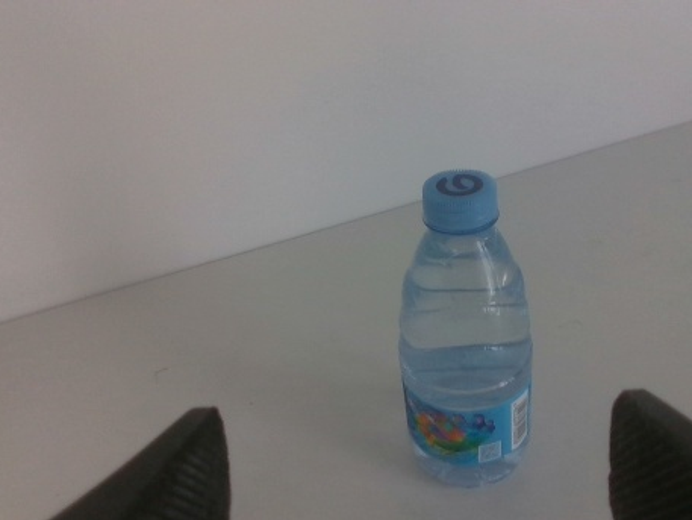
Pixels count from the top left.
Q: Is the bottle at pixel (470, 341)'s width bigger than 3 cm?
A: yes
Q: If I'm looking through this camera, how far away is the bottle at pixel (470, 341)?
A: 30.5 cm
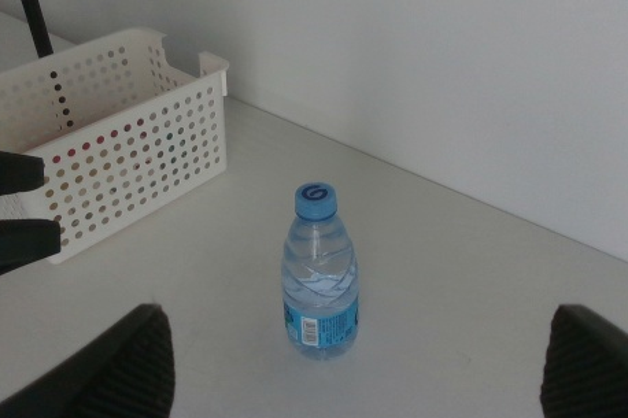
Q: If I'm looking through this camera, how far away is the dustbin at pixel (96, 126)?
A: 58.8 cm
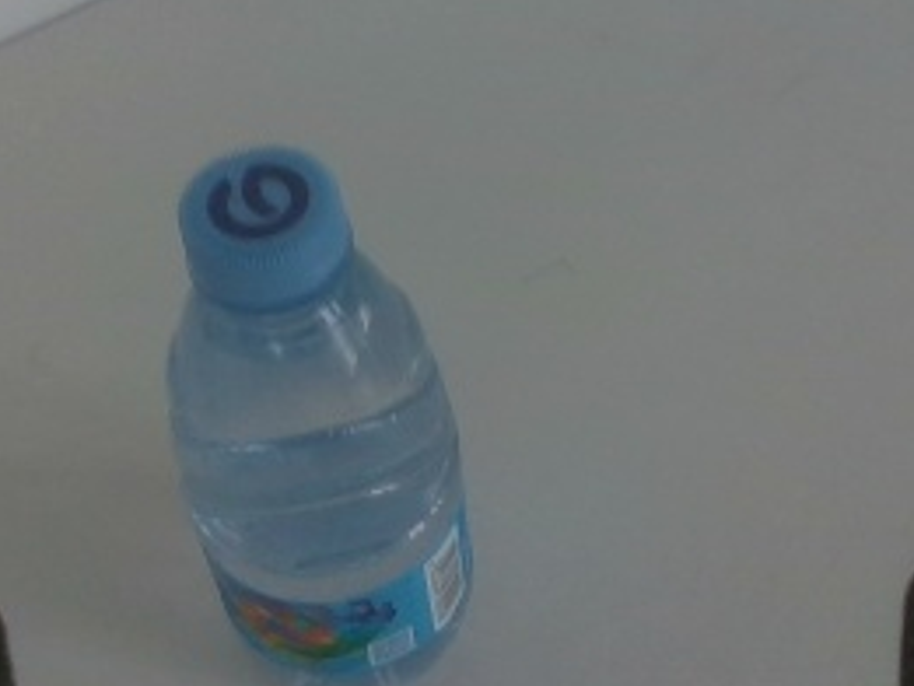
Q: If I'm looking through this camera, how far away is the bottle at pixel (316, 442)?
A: 32.6 cm
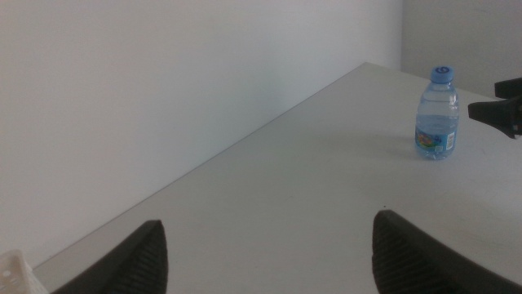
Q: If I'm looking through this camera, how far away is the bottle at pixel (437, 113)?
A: 58.9 cm
